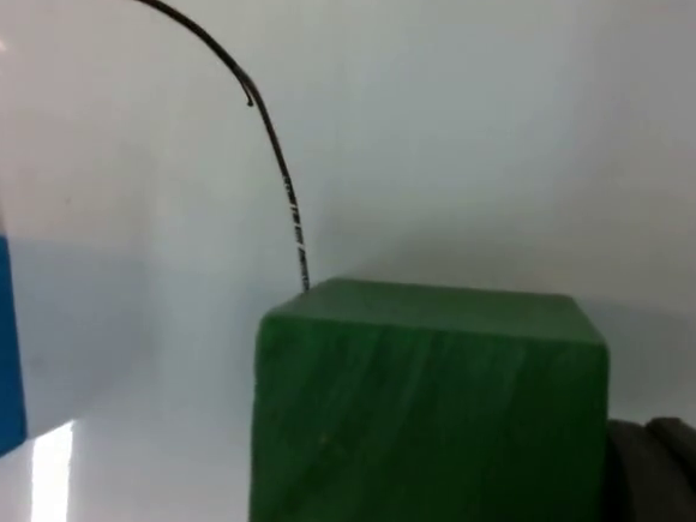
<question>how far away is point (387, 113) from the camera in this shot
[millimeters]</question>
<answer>I'd estimate 150 millimeters.</answer>
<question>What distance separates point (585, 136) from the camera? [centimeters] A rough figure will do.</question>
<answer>Close to 14 centimeters.</answer>
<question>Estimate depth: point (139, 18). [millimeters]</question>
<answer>159 millimeters from the camera.</answer>
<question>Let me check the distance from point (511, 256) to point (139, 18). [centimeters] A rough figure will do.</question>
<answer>Looks like 9 centimeters.</answer>
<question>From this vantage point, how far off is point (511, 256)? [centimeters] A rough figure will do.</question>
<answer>I'd say 15 centimeters.</answer>
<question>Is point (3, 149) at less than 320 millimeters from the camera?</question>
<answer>Yes</answer>
